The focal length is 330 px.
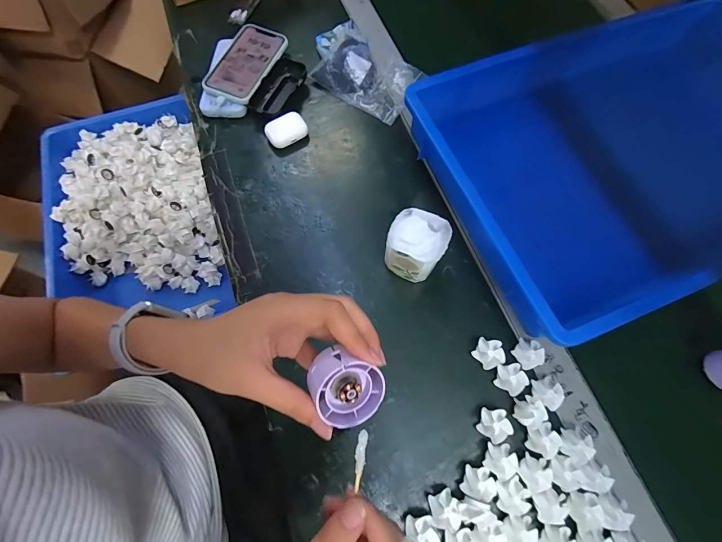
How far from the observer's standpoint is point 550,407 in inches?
14.06

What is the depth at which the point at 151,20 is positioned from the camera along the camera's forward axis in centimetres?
108.6

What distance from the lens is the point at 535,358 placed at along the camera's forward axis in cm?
37.0

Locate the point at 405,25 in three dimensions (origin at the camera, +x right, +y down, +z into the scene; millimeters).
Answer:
(164, -898, 1205)

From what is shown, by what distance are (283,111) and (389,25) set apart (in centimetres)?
101.5

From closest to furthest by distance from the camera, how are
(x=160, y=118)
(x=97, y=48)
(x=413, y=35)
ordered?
(x=160, y=118) → (x=97, y=48) → (x=413, y=35)

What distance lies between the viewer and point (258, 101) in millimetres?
505

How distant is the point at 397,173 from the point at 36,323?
0.440m

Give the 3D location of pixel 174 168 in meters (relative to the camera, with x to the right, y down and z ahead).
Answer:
(-0.406, -0.222, 0.716)

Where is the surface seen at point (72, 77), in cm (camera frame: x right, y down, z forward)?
(-94.0, -63.1, 107.4)

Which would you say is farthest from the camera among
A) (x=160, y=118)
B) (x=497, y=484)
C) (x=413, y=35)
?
(x=413, y=35)

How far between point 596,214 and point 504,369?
0.465 m

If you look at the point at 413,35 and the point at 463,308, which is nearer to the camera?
the point at 463,308

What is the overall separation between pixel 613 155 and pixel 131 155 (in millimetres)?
964

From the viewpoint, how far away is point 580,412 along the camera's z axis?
1.203ft

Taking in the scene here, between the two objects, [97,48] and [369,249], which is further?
[97,48]

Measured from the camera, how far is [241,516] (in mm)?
432

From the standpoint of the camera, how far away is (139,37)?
42.16 inches

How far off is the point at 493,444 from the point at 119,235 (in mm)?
744

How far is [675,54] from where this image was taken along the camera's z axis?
0.539 metres

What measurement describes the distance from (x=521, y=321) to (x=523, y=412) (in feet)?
0.333

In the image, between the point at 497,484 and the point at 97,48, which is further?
the point at 97,48

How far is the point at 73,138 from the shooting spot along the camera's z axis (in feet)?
2.450
